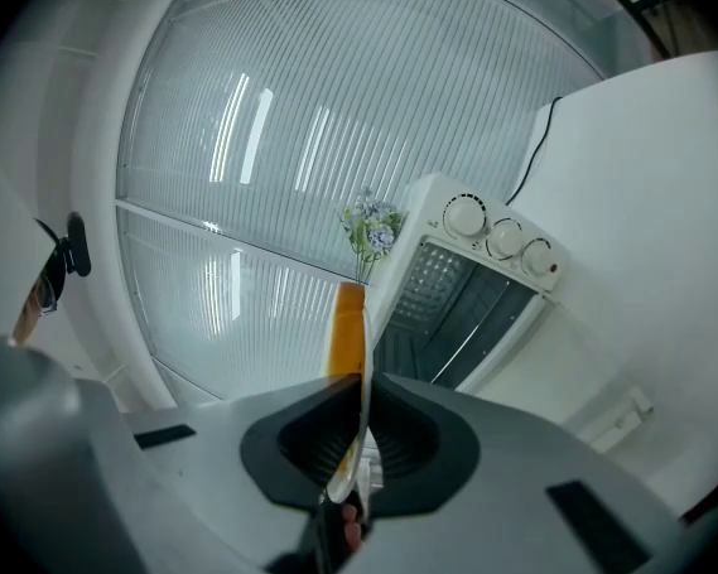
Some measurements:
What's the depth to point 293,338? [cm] 69.0 cm
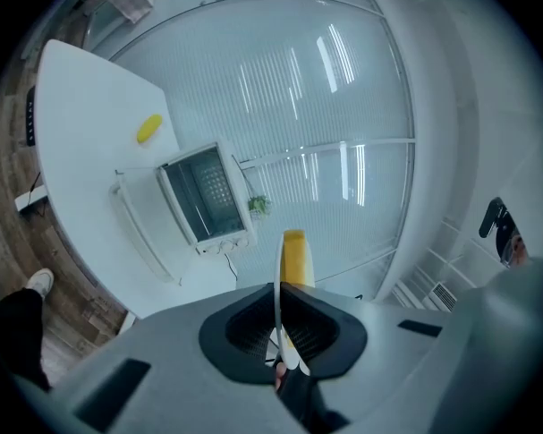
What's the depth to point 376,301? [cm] 170.7 cm
